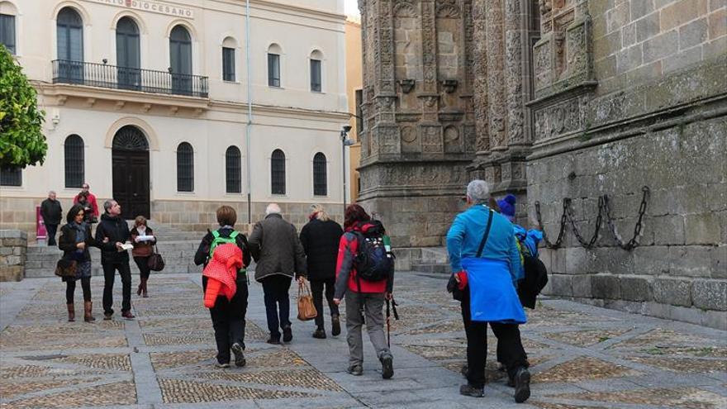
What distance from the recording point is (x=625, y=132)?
12555 mm

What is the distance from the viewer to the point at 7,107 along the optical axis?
61.1 feet

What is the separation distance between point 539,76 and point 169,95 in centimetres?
2514

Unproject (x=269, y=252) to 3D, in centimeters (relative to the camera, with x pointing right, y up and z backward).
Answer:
(-108, -55, -1075)

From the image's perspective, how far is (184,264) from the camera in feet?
91.1

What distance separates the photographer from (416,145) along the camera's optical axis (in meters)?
23.5

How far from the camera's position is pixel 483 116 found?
2211 centimetres

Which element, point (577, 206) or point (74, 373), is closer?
point (74, 373)

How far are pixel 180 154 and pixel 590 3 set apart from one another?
2747 centimetres

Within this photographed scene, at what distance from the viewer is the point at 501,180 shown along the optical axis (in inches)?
797

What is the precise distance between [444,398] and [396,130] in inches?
648

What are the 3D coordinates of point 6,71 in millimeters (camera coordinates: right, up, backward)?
(-7122, 2651, -18625)

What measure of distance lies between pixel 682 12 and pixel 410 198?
40.7ft

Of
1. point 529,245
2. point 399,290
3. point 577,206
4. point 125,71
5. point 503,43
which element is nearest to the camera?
point 529,245

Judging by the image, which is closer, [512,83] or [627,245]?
[627,245]

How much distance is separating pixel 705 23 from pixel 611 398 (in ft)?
19.5

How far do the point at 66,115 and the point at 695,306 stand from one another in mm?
29076

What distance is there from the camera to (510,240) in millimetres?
7551

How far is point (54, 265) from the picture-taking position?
2566cm

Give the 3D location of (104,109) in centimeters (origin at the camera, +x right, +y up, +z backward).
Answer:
(-1013, 372, -3656)

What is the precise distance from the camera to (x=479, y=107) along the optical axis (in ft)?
72.9

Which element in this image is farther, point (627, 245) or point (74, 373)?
point (627, 245)

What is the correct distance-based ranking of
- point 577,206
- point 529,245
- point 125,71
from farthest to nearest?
point 125,71
point 577,206
point 529,245
